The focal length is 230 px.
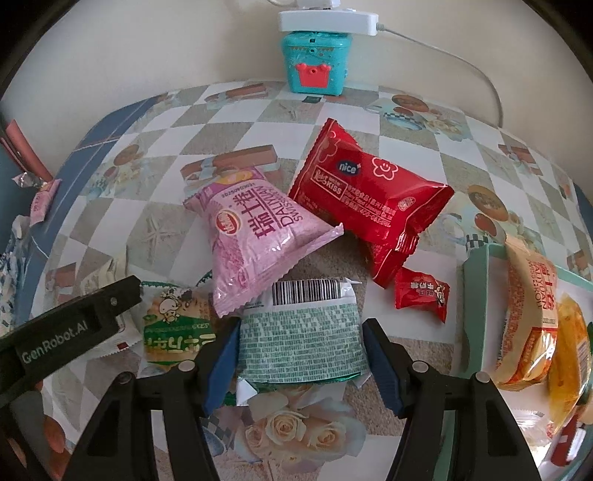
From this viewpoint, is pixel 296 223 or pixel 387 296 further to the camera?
pixel 387 296

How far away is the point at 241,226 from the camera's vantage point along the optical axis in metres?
0.101

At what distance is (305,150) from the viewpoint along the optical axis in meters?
0.196

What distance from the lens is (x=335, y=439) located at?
3.53 inches

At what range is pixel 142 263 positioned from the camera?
0.501 ft

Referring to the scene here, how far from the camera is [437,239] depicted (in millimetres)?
145

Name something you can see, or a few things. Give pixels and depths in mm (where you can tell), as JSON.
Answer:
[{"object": "pink foil Swiss-roll packet", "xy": [259, 229], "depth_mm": 99}, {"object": "small red wrapped candy", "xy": [421, 292], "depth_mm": 115}, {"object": "pale green tray", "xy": [479, 281], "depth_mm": 104}, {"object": "smiley flower", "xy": [371, 199], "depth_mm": 102}, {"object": "orange Swiss-roll packet", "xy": [531, 315]}, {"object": "yellow packet", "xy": [572, 351]}]

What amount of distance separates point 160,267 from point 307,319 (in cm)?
11.9

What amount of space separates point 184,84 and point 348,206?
1.418ft

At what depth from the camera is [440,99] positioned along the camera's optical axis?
0.252m

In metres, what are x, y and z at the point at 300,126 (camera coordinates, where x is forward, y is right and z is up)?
(0.217, 0.004, 0.119)

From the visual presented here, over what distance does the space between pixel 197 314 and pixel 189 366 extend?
0.046 m

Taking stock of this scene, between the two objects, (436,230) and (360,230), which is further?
(436,230)

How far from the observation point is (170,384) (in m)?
0.057

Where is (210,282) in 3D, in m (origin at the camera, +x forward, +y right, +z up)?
(0.126, -0.051, -0.024)

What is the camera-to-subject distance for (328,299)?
0.349 feet

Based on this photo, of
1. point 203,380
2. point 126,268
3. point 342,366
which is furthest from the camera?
point 126,268

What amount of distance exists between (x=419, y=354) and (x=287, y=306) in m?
0.086
